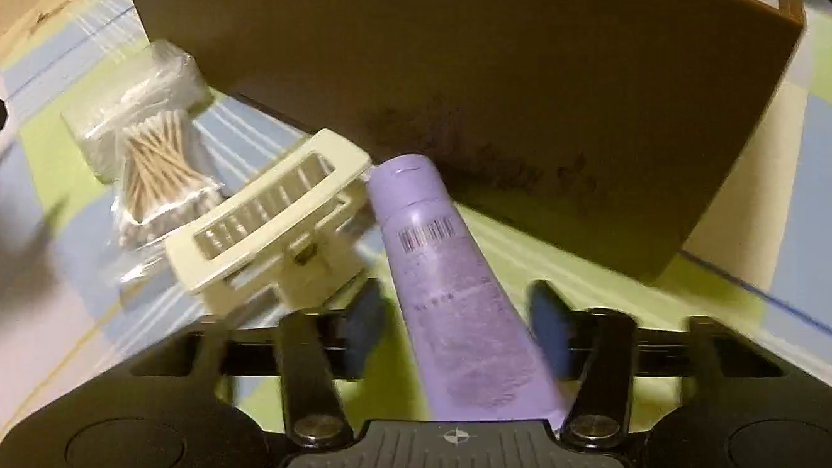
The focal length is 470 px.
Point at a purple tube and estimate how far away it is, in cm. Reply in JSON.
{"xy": [483, 369], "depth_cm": 10.9}
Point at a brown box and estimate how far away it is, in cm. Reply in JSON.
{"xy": [584, 90], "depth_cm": 12.3}
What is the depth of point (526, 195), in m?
0.169
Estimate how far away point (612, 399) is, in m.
0.064
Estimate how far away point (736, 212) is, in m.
0.187
